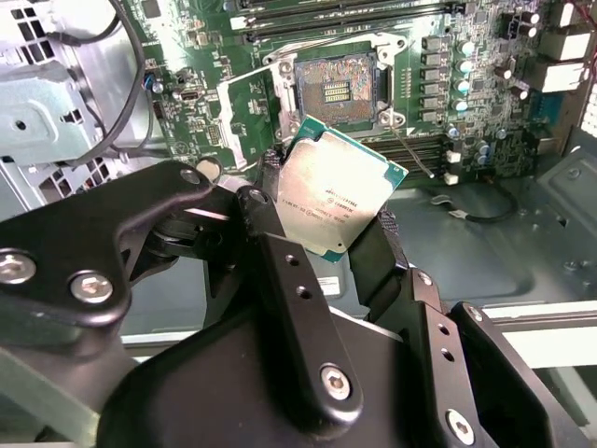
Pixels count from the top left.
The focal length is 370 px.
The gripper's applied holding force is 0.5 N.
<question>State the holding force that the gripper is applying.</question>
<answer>The gripper is applying a holding force of 0.5 N.</answer>
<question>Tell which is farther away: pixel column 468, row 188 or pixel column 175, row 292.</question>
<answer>That would be pixel column 468, row 188.</answer>
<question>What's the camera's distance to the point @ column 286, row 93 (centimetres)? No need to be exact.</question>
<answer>Maybe 27 cm.</answer>
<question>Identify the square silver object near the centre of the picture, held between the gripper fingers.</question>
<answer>It is a computer processor chip.</answer>
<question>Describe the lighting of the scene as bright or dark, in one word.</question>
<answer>Bright</answer>
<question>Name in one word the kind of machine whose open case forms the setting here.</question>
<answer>Computer</answer>
